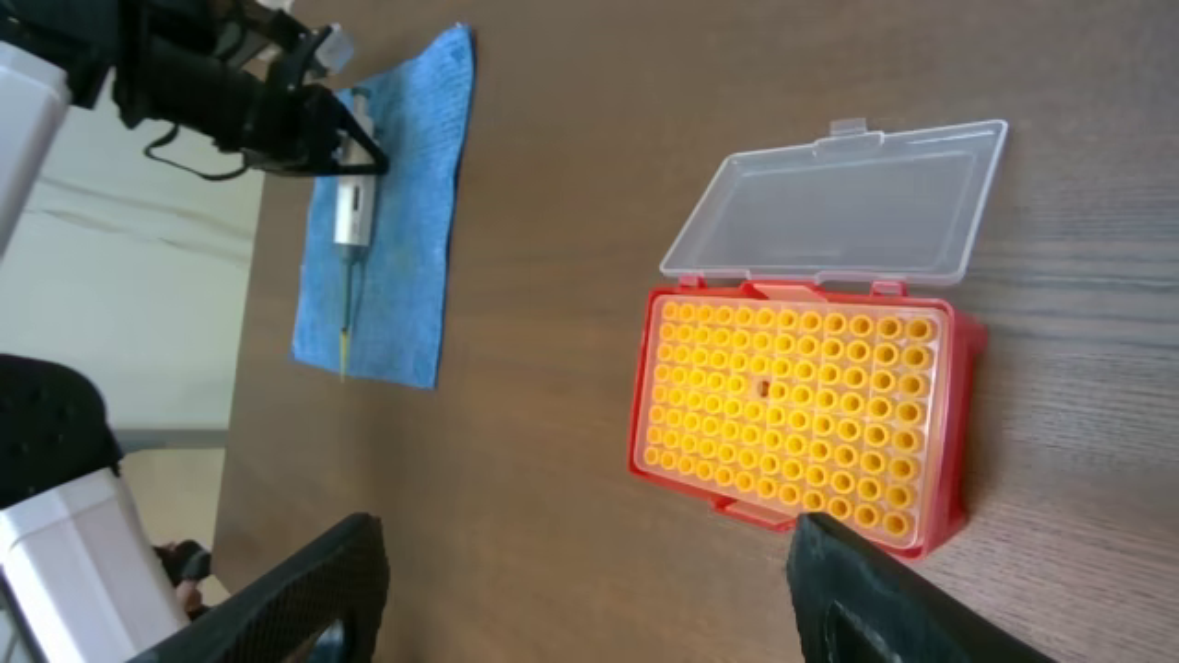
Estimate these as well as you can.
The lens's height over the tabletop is 27.1 cm.
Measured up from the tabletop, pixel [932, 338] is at 6.0 cm.
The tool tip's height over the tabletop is 19.6 cm.
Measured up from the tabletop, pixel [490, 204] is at 0.0 cm.
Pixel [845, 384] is 6.0 cm above the tabletop.
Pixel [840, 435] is 6.0 cm above the tabletop.
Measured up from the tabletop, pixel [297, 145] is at 9.6 cm.
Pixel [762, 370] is 5.9 cm above the tabletop.
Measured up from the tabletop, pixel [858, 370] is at 6.1 cm.
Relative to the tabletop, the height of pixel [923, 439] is 6.1 cm.
